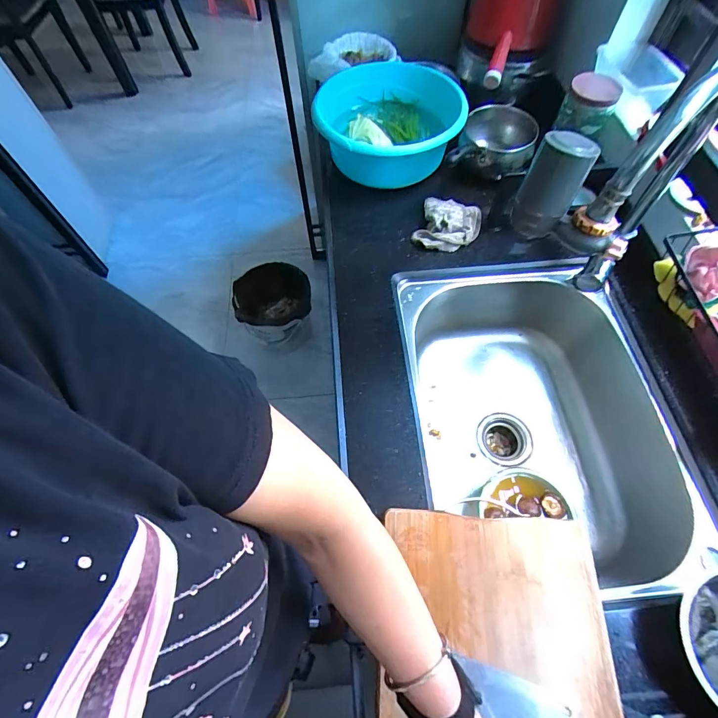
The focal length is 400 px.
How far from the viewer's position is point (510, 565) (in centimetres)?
51.0

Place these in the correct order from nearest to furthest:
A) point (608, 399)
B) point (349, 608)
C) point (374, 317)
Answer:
point (349, 608)
point (374, 317)
point (608, 399)

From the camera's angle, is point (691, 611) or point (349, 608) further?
point (691, 611)

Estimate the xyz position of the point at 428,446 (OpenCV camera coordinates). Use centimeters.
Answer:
(14.3, 17.9, 81.2)

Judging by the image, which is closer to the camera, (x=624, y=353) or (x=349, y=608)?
(x=349, y=608)

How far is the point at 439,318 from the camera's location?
84.4 cm

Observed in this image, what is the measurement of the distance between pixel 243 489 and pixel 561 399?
0.821 meters

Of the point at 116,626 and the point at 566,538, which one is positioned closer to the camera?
the point at 116,626

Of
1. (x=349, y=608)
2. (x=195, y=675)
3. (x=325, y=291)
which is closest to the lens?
(x=195, y=675)

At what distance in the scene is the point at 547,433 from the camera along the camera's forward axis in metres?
0.850

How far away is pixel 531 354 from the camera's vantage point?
0.887 meters

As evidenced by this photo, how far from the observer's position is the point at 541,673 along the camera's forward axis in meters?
0.460

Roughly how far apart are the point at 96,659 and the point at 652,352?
80.6 cm

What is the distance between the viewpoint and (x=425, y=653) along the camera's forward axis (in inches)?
11.56

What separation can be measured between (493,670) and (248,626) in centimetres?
40.6

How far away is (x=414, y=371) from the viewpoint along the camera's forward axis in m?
0.813

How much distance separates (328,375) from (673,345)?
3.589 feet

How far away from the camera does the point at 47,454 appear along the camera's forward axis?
0.433ft

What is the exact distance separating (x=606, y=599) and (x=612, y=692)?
10.9 cm

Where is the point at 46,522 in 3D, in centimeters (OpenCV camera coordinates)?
(-10.4, 5.5, 13.2)

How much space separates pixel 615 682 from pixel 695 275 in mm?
504

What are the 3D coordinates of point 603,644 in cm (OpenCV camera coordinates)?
(29.2, 34.1, 47.2)

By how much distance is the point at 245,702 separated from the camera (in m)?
0.260
